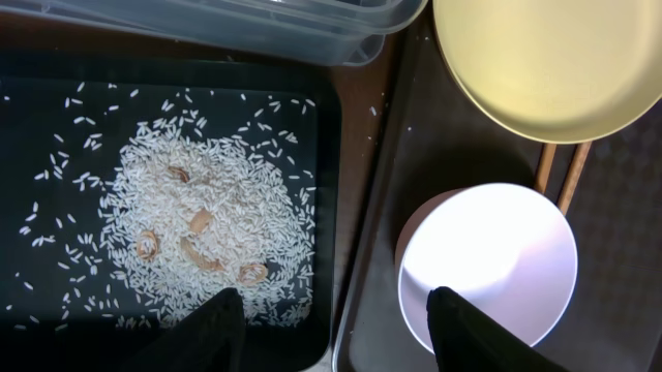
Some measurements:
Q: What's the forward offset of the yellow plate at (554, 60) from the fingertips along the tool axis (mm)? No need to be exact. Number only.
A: 183
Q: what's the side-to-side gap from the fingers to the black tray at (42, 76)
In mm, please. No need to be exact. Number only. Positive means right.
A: -175
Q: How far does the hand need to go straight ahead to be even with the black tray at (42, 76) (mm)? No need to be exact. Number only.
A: 138
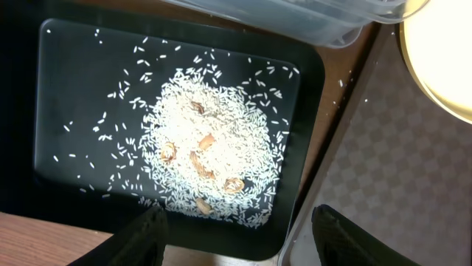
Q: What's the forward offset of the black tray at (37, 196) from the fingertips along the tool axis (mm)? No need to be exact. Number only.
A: 116
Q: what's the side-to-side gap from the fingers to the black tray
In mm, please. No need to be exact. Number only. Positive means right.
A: -202
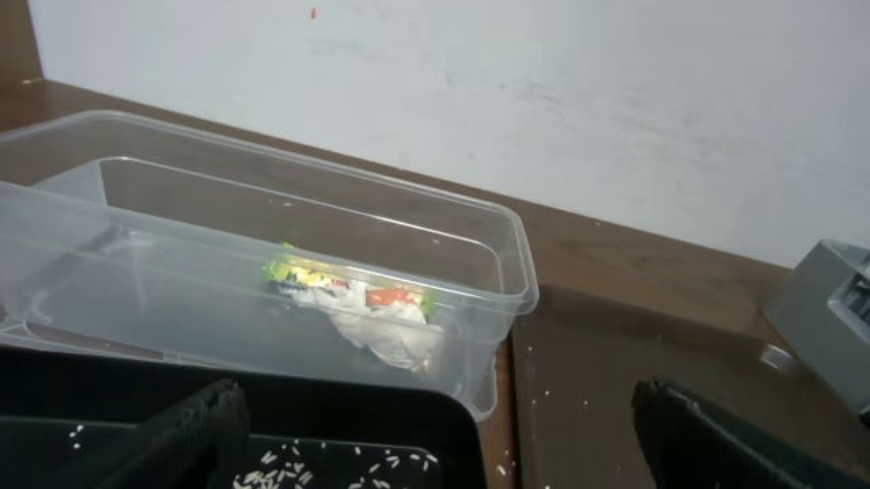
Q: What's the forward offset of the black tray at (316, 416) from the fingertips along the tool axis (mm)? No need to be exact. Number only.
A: 107
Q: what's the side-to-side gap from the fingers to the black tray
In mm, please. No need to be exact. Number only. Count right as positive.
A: -67
